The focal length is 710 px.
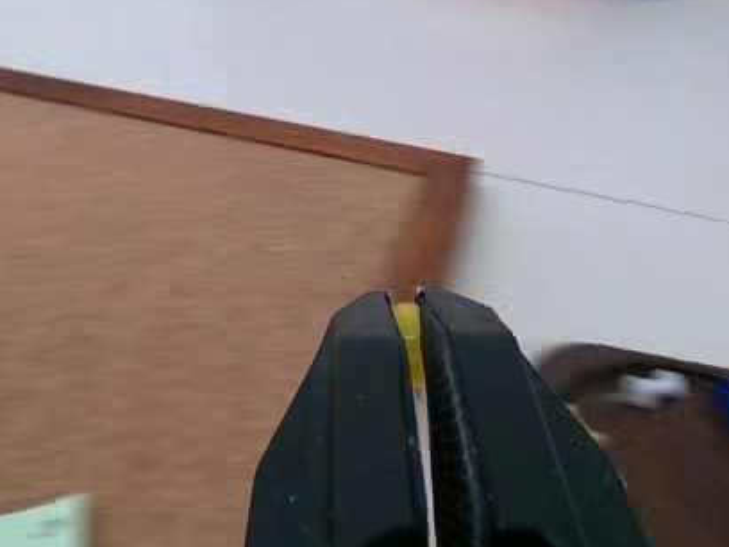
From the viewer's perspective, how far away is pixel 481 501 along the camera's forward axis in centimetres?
6.3

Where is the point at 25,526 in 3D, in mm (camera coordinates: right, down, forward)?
(-73, 55, 150)

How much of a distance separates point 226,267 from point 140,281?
0.027 m

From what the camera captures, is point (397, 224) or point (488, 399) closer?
point (488, 399)

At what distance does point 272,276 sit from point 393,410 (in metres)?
0.155

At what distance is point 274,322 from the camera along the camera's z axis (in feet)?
0.674

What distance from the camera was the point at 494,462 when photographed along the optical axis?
2.58 inches

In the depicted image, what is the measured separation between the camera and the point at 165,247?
22.8 cm

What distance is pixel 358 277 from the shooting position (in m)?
0.223

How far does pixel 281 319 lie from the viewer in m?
0.207

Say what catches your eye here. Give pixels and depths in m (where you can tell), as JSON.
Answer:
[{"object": "tray", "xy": [699, 483], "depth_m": 0.174}, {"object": "yellow pushpin", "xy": [408, 329]}]

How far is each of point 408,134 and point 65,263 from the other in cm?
16.1

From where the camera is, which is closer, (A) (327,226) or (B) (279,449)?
(B) (279,449)

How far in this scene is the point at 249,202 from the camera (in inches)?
9.90

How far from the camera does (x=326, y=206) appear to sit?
253mm

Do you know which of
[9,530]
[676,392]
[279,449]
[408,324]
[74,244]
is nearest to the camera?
[279,449]

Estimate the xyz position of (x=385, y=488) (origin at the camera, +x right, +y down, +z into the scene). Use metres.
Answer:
(0.002, 0.019, 0.062)
